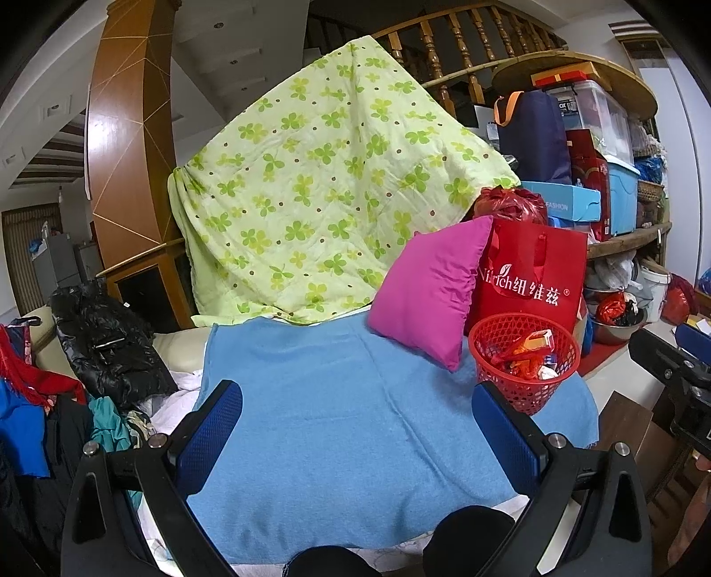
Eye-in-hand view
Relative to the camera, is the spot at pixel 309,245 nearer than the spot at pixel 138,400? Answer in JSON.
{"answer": false}
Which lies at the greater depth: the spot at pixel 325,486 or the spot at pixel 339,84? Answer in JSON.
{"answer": "spot at pixel 339,84"}
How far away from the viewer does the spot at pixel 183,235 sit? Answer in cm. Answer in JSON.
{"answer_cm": 107.2}
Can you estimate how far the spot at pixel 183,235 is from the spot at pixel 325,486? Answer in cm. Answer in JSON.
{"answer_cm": 120.0}
